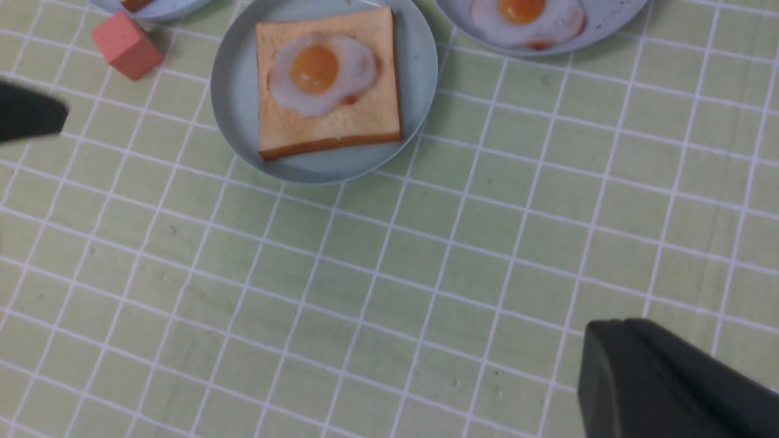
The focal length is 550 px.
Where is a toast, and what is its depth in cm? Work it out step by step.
Position in the image: (363, 120)
Edge pixels: (259, 92), (397, 74)
Span in pixels = √((397 − 259)² + (92 − 74)²) = 139 px
Physical span ≈ 11.2 cm
Depth = focal length × physical span / span in pixels = 550 × 11.2 / 139 = 44.3 cm
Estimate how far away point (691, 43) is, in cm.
42.4
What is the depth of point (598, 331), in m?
0.103
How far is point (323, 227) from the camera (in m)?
0.435
